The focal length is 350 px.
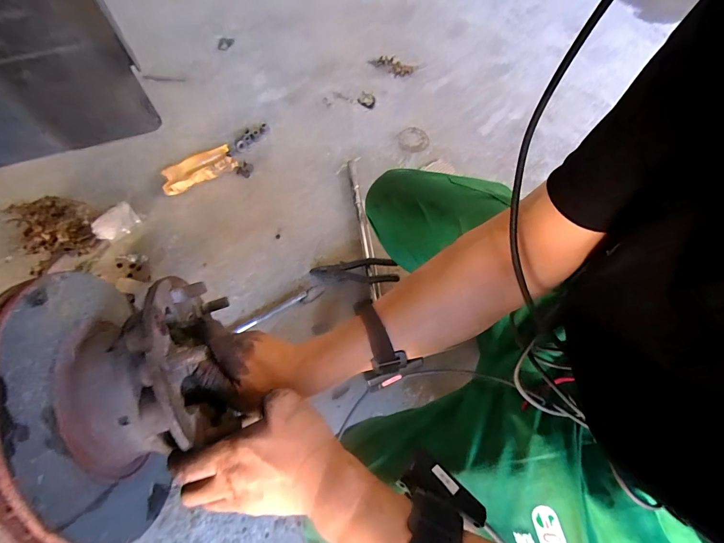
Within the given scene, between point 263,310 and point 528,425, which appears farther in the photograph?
point 263,310

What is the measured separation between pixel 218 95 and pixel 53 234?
0.599m

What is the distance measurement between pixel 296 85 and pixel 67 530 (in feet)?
3.580

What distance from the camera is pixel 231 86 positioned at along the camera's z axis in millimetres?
1066

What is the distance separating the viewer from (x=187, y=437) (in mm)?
285

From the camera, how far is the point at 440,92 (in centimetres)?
104.0

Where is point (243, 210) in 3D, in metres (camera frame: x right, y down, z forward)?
(-0.291, -0.151, 0.856)

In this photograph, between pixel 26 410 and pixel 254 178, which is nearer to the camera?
pixel 26 410

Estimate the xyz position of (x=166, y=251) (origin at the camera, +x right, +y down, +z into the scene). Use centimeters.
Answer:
(-45.2, -4.6, 80.3)

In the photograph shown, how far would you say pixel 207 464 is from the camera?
27.5 cm

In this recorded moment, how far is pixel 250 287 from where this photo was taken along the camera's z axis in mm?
774

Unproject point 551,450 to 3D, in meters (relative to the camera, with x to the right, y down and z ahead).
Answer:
(0.191, 0.180, 0.350)

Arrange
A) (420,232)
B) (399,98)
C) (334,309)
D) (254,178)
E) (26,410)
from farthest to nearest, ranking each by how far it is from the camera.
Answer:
(399,98)
(254,178)
(334,309)
(420,232)
(26,410)

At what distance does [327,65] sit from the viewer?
1.070 m

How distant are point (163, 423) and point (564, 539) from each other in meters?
0.379

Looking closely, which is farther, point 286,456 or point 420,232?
point 420,232

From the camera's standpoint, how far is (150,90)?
1.008 meters

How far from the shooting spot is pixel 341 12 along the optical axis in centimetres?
120.1

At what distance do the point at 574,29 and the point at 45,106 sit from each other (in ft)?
4.756

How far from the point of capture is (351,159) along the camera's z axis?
92.0cm

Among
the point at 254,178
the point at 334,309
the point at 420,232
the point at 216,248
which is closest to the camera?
the point at 420,232

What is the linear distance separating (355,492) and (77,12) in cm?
63.0

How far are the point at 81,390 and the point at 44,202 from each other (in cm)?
72.3
